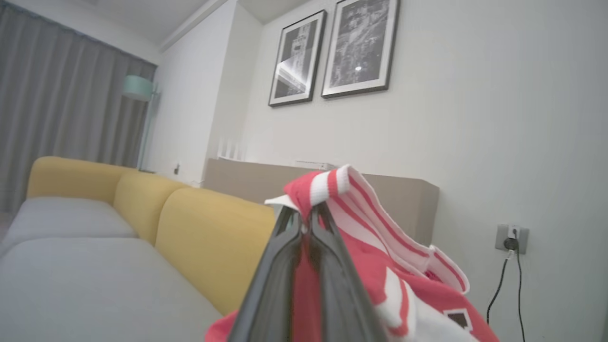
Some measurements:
| 3D dist the spot at pixel [461, 203] to the spot at pixel [495, 271] | 0.27 m |
| 3D dist the spot at pixel [59, 24] to the spot at pixel [148, 271] | 3.19 m |
| 3D dist the spot at pixel [79, 95] to the spot at pixel [107, 144] | 0.60 m |
